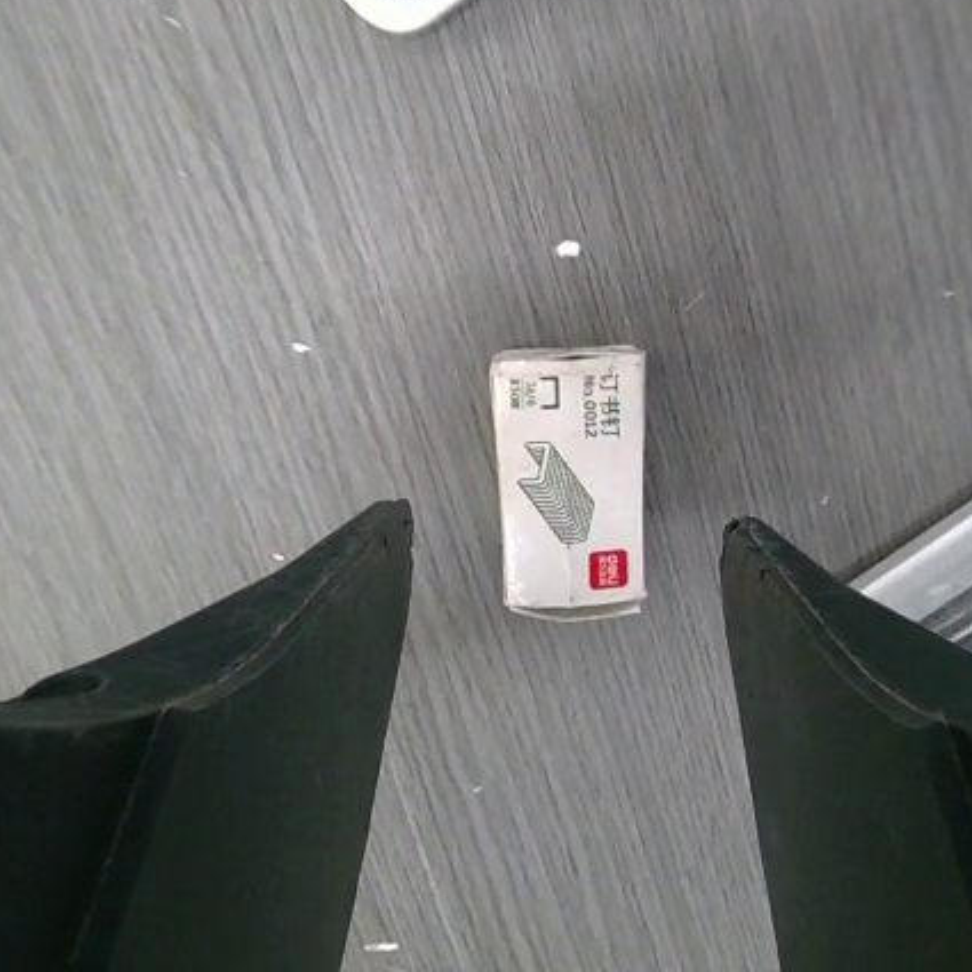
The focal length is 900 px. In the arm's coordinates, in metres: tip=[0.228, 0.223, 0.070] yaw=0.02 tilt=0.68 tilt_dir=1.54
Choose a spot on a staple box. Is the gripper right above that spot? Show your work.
Staple box: at (568, 405)
Spot straight below the gripper: (559, 474)
Error right in the image ≈ 0.002 m
Error up in the image ≈ 0.015 m
Image right, in the arm's axes = (cos(yaw), sin(yaw)) = (cos(0.02), sin(0.02)) = (1.000, 0.020)
Image up, in the arm's axes = (-sin(yaw), cos(yaw)) = (-0.020, 1.000)
Move = error right · image right + error up · image up = 0.002 · (1.000, 0.020) + 0.015 · (-0.020, 1.000) = (0.002, 0.015) m
Goal = tip + move = (0.228, 0.223) + (0.002, 0.015) = (0.230, 0.238) m
Length of the move = √(0.002² + 0.015²) = 0.015 m
Lined up (within 0.02 m)? 0.015 < 0.02, so yes
